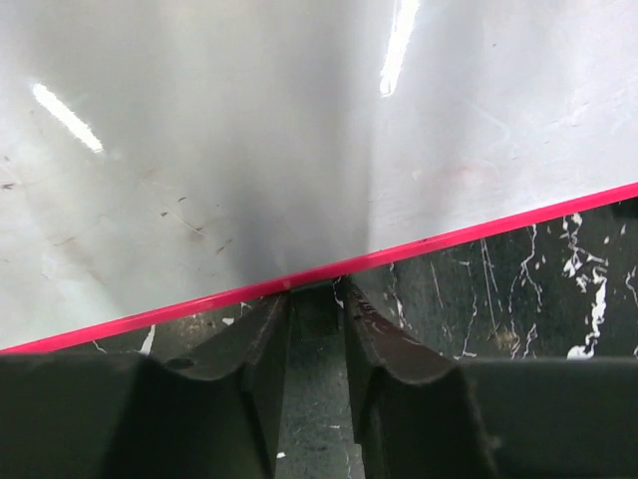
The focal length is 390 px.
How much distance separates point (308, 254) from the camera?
0.14 metres

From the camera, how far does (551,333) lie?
165 millimetres

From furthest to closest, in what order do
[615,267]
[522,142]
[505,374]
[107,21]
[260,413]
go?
[615,267] → [522,142] → [107,21] → [260,413] → [505,374]

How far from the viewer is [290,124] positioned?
5.11 inches

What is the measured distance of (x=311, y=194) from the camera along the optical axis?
0.451 feet

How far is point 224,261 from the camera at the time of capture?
14.2 centimetres

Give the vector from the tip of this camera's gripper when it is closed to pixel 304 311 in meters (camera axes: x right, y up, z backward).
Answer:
(-0.004, -0.007, -0.002)

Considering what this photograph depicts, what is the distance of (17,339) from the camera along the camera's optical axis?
0.14 m

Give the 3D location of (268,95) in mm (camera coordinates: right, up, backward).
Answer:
(-17, 48, -126)

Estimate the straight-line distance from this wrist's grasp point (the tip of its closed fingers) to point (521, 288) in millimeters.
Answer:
86

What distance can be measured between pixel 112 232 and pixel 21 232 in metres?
0.03

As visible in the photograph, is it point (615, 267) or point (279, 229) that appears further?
point (615, 267)

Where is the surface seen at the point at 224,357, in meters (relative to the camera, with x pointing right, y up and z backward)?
(-0.020, -0.023, -0.079)

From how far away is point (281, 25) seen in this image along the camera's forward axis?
4.74 inches

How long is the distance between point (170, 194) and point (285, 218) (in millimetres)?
40

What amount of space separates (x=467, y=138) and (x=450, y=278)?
5.5 cm

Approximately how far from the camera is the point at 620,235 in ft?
0.53

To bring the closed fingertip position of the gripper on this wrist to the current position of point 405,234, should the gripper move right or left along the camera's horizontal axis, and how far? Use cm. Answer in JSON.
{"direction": "right", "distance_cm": 3.4}

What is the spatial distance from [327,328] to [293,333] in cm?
1.4

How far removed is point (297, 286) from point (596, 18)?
0.14 meters

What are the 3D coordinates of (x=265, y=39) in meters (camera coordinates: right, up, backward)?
(-0.017, 0.064, -0.121)

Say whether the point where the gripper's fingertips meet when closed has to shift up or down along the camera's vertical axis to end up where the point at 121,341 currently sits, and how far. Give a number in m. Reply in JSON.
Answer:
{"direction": "down", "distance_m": 0.019}

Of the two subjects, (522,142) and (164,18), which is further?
(522,142)

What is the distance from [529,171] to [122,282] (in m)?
0.15

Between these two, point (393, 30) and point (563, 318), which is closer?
point (393, 30)

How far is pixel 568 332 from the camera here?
165 mm

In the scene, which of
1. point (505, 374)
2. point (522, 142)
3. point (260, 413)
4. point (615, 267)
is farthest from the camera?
point (615, 267)
